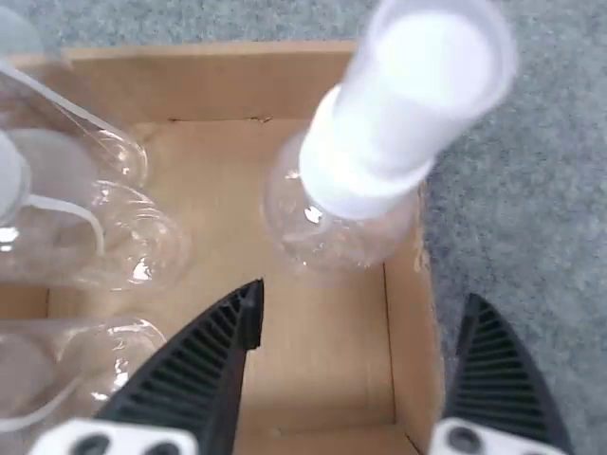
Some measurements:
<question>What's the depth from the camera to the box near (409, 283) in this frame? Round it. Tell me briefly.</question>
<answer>Around 16 cm.</answer>
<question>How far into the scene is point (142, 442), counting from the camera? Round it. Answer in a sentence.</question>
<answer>It's 7 cm away.</answer>
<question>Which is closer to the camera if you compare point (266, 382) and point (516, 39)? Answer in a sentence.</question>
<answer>Point (266, 382) is in front.</answer>
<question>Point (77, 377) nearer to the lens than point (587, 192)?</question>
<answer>Yes</answer>
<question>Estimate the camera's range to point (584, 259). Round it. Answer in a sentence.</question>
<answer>It's about 20 cm away.</answer>
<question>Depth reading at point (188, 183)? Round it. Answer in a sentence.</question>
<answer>It's 20 cm away.</answer>
